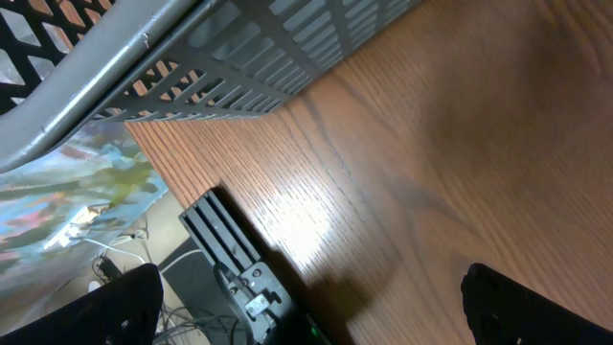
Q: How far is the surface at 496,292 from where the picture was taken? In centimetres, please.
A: 7.9cm
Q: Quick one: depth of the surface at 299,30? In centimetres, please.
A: 18.4cm
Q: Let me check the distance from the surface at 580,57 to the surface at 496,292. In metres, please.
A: 0.337m
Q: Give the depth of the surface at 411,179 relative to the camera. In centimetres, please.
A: 33.9cm
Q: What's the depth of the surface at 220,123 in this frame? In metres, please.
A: 0.382m
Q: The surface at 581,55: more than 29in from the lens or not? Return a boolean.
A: false
